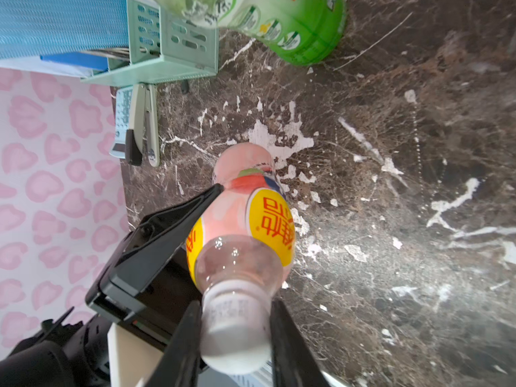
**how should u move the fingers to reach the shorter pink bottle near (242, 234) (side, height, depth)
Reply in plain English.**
The gripper-frame move from the fingertips to the shorter pink bottle near (242, 234) is 0.3 centimetres right, 1.6 centimetres up and 3.0 centimetres forward.

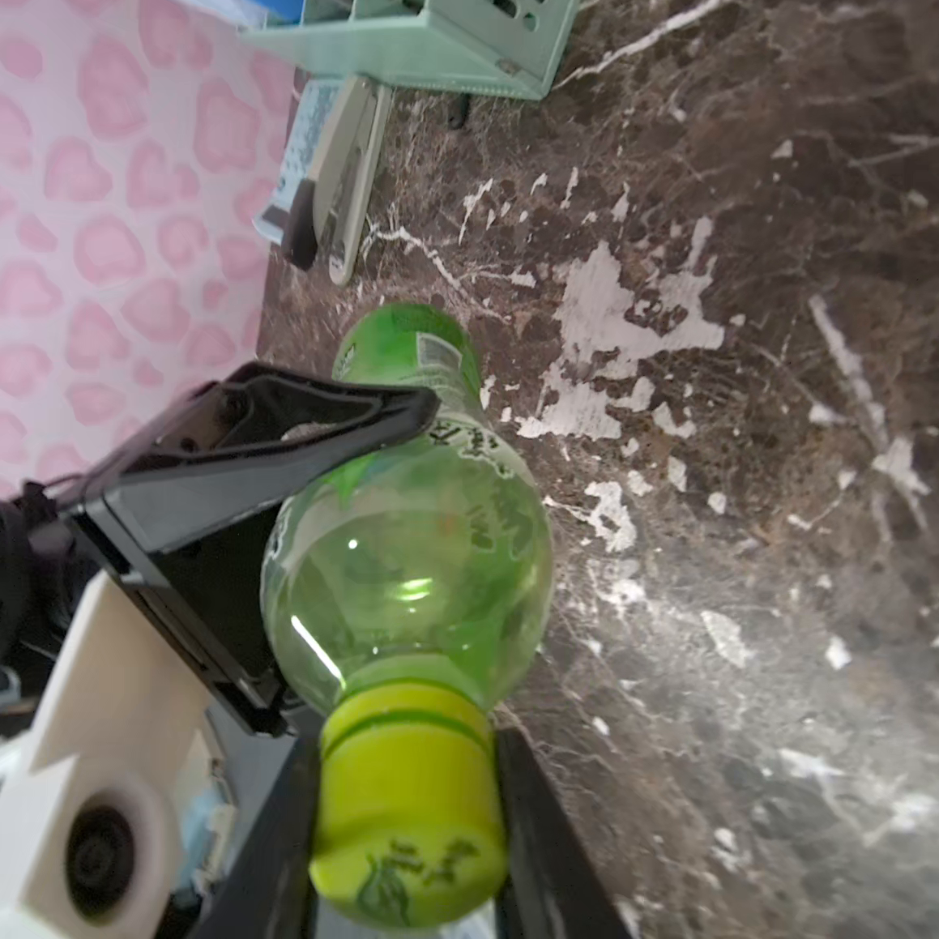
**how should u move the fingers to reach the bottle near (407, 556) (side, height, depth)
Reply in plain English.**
The gripper-frame move from the fingertips to the bottle near (407, 556) is 0.0 centimetres left, 2.3 centimetres up and 2.6 centimetres forward.

